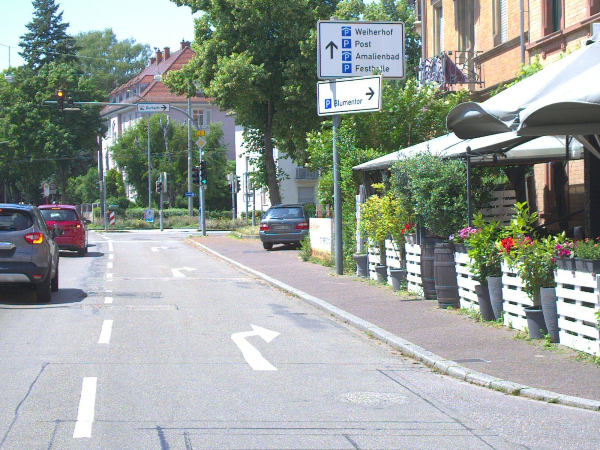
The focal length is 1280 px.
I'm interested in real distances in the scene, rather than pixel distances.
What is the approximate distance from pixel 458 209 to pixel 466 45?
15571mm

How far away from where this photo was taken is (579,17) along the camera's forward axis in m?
24.1

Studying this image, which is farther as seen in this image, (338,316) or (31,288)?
(31,288)

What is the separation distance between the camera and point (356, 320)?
1795 centimetres

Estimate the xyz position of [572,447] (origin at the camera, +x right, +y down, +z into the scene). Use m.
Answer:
(1.82, 1.47, 8.56)

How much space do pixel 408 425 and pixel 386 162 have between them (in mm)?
15859

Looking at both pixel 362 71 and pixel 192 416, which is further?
pixel 362 71

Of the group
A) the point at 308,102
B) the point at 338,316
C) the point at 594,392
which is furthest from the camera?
the point at 308,102

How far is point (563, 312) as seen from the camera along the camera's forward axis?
547 inches

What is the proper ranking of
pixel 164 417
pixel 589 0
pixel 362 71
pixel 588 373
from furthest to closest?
pixel 362 71 > pixel 589 0 > pixel 588 373 > pixel 164 417

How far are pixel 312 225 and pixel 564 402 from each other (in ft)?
101

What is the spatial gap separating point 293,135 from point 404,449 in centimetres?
4706

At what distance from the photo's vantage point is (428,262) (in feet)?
68.4

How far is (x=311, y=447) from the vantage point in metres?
8.30

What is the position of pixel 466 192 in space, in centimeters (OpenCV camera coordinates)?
(234, -45, 1805)

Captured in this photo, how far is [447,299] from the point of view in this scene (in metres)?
19.7

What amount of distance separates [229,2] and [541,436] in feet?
146

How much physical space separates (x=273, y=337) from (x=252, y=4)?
119 ft

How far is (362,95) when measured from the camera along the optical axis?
2619cm

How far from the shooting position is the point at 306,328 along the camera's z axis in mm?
16589

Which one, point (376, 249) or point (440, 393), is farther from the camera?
point (376, 249)

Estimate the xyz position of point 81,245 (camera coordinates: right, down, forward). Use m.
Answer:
(-6.65, 0.63, 39.16)

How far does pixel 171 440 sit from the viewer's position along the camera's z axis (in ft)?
27.3
